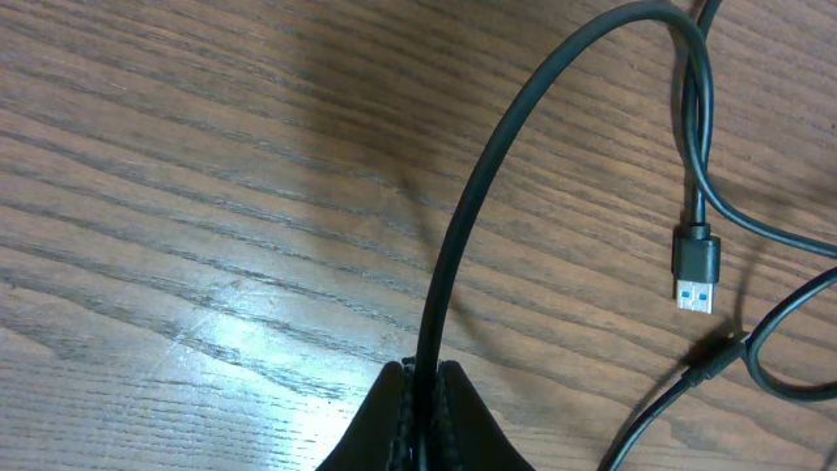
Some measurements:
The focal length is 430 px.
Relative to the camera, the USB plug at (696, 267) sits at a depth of 16.5 centimeters.
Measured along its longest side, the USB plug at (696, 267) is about 3.5 centimeters.
